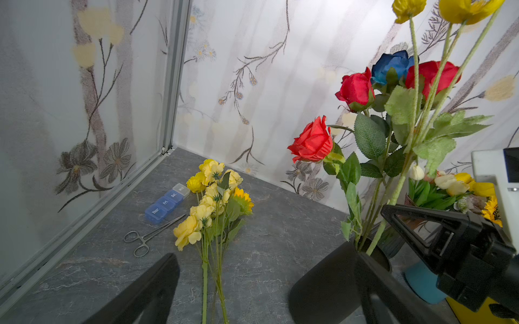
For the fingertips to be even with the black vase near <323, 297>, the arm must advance 11.7 cm.
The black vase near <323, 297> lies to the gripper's right.
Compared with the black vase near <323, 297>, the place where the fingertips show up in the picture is higher.
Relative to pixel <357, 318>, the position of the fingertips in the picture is higher.
